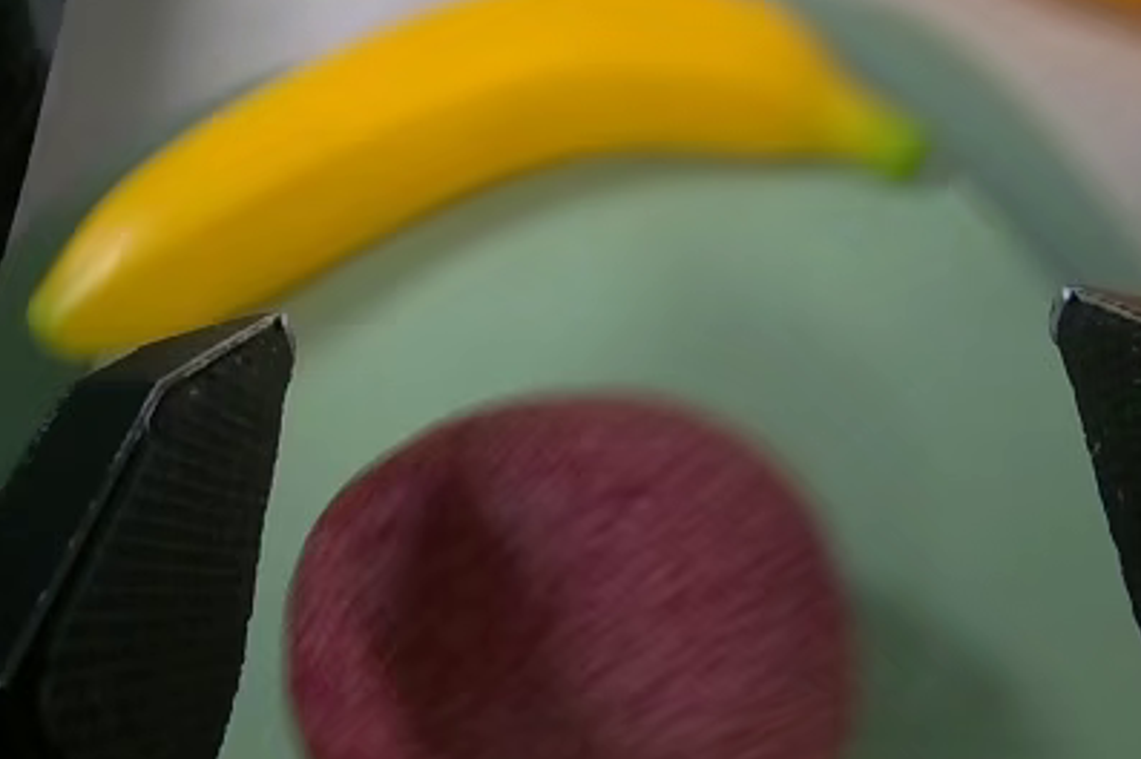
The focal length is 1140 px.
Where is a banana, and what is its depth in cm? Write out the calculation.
Location: (533, 76)
Opposite edges: (86, 218), (822, 55)
Apparent size = sqrt((822 - 86)^2 + (218 - 55)^2) = 754 px
Actual size: about 13.4 cm
Depth = focal length * actual size / apparent size = 1140 * 13.4 / 754 = 20.3 cm
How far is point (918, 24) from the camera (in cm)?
24.6
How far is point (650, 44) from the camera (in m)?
0.20
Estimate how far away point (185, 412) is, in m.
0.08
